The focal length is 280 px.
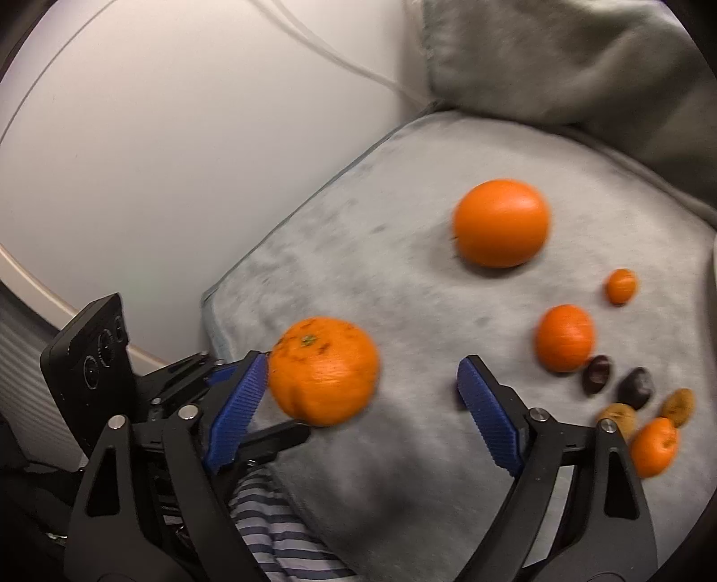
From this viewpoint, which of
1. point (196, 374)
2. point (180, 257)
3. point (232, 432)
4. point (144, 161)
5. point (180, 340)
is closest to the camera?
point (232, 432)

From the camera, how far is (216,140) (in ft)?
0.791

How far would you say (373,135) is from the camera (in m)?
0.348

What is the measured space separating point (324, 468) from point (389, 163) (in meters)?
0.316

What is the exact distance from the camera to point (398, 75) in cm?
30.8

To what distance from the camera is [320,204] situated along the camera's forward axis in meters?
0.315

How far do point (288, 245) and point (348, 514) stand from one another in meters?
0.262

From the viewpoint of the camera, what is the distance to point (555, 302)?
0.157 m

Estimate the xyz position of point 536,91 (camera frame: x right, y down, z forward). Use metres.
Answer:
(0.195, -0.213, 0.203)

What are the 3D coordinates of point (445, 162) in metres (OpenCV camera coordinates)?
(0.093, -0.132, 0.273)

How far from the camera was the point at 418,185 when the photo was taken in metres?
0.269

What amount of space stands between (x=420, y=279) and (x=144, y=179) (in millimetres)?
298

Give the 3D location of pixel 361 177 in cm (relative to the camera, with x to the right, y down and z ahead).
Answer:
(0.2, -12.7, 31.5)

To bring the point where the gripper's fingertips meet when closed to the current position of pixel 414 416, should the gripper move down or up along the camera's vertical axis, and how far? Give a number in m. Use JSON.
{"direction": "down", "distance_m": 0.047}

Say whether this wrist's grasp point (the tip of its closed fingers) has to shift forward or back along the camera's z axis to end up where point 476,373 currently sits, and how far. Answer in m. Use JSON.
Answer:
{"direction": "back", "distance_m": 0.031}

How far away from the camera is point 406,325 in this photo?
19.4 centimetres

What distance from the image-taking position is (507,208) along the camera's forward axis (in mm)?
154

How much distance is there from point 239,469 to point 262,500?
0.084 m

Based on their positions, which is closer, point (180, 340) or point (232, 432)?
point (232, 432)

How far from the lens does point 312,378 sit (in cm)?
14.5

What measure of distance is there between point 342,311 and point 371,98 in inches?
11.32

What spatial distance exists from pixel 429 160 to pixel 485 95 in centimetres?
12.6

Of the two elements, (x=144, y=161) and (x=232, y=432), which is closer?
(x=232, y=432)

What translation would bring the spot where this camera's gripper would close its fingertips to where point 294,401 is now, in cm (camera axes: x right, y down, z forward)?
(-3.9, 3.2, 1.6)

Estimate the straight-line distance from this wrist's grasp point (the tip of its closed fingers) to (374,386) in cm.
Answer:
4.7

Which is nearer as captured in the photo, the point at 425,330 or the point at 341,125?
the point at 425,330

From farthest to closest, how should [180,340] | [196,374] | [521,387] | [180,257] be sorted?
[180,340] > [180,257] > [196,374] > [521,387]
